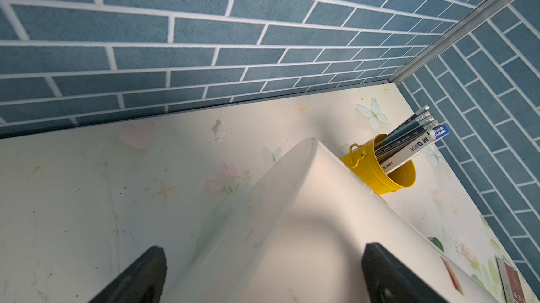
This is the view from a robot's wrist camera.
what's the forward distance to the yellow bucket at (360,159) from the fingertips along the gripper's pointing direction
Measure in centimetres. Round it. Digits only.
25

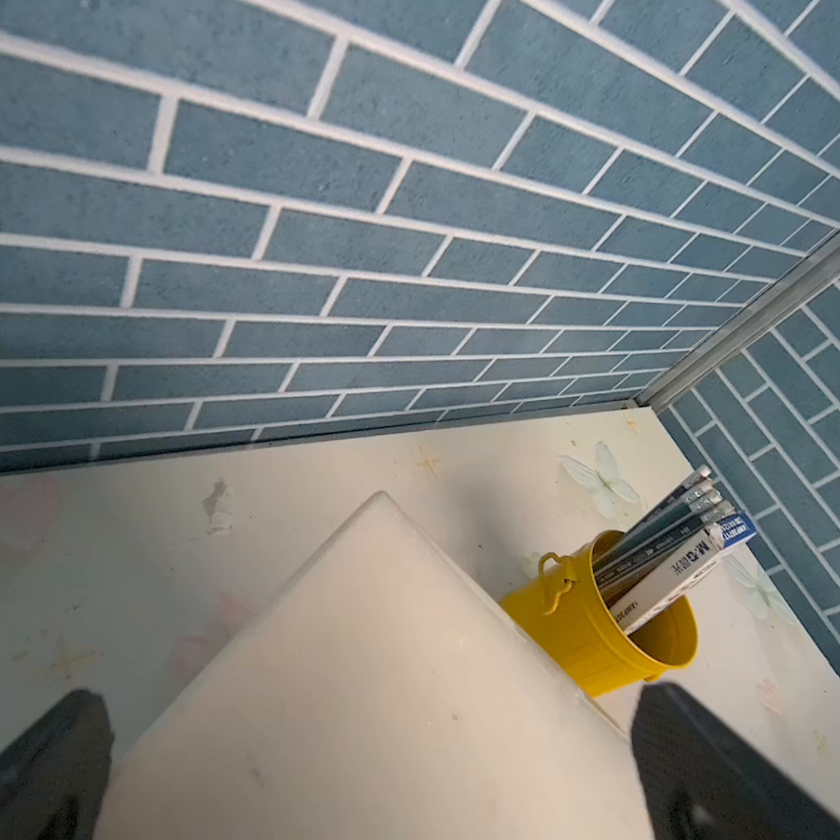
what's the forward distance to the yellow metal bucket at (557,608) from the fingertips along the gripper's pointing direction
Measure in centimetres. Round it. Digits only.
22

